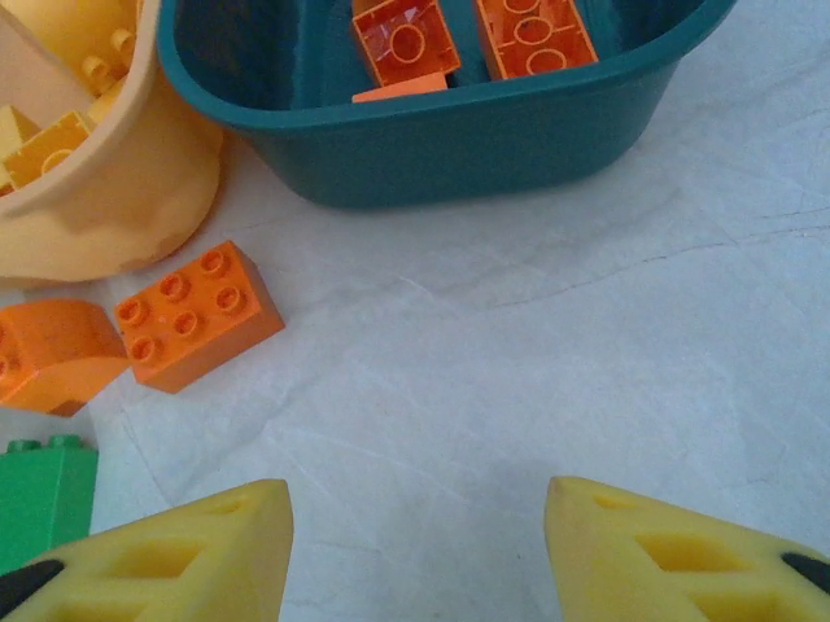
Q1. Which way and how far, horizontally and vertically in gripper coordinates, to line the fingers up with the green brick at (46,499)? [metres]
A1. It's 0.118 m to the left and 0.052 m down in the gripper's frame.

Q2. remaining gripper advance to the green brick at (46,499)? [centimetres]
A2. 5.0 cm along the approach axis.

